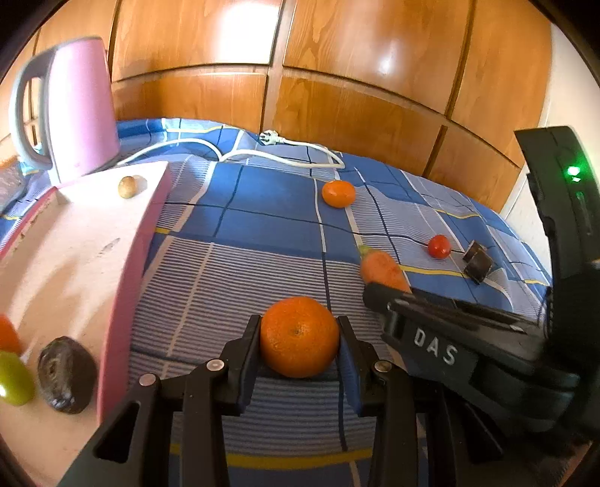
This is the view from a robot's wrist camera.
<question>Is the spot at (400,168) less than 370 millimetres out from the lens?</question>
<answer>no</answer>
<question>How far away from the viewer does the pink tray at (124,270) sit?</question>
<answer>10.2 centimetres</answer>
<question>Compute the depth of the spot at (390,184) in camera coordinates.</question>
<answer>35.9 centimetres</answer>
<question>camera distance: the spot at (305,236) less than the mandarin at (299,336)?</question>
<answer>no</answer>
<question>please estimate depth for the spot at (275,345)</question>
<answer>9.7 centimetres</answer>
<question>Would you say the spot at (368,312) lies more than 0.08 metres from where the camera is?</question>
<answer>yes</answer>
